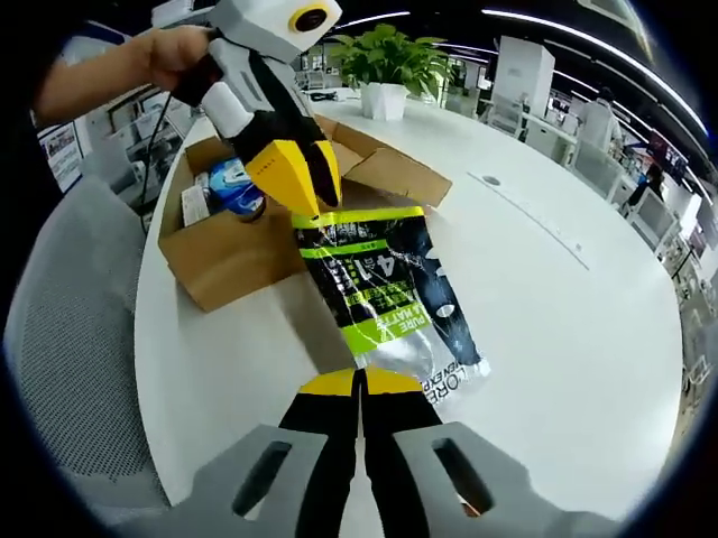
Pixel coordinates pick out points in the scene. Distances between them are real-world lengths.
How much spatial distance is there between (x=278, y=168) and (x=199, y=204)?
15.6 centimetres

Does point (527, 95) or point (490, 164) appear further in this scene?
point (527, 95)

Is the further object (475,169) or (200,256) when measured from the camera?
(475,169)

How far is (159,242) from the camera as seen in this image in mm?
123

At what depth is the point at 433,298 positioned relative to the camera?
169mm

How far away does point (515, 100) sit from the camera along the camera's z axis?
3.23 meters

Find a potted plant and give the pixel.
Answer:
(386,67)

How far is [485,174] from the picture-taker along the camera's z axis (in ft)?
1.34

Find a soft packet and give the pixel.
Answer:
[381, 291]

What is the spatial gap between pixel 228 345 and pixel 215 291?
0.159 ft

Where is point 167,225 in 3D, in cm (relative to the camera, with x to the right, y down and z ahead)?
(-16.6, -3.5, 15.3)

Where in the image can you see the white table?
(560,326)

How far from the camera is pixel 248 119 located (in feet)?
0.30

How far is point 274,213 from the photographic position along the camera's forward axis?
168mm

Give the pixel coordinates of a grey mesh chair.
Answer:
(79, 369)

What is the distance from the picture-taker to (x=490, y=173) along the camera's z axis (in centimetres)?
41.8

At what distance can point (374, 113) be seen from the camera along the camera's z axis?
63.5 cm

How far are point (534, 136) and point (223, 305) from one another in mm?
3267

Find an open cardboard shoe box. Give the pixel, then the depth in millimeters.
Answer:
(226,263), 170 millimeters

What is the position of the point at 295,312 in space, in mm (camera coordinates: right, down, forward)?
(-57, 40, 200)

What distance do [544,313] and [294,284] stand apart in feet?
0.88

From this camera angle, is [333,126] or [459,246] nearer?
[459,246]
